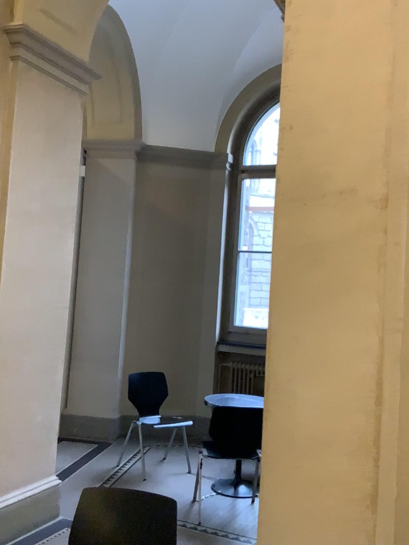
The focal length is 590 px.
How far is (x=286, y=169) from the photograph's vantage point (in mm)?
2686

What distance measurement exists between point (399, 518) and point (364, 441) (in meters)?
0.39

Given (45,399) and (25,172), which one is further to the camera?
(45,399)

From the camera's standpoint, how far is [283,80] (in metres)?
2.72

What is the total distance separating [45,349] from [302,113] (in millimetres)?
2441

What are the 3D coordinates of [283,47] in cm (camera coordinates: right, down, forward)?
(37, -106, 276)

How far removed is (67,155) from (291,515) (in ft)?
9.14

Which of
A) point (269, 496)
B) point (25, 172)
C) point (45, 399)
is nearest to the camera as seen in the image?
point (269, 496)

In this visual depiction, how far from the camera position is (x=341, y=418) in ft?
8.05

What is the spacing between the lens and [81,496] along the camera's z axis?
248 cm

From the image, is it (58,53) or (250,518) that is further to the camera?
(250,518)

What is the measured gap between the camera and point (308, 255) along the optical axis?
8.53ft

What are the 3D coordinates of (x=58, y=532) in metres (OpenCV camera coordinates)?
(-0.95, 1.70, 3.96)

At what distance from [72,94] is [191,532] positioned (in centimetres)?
311

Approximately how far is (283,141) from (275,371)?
3.42ft

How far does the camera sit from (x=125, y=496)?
8.10 feet

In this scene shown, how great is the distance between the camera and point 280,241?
2671 millimetres

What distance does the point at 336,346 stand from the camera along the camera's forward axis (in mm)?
2488

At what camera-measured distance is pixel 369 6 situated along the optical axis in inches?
97.8

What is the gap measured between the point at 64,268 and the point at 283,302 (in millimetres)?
2024

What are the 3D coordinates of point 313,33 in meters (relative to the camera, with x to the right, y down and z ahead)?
(0.50, -1.09, 2.65)

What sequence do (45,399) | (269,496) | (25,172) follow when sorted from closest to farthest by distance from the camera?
1. (269,496)
2. (25,172)
3. (45,399)
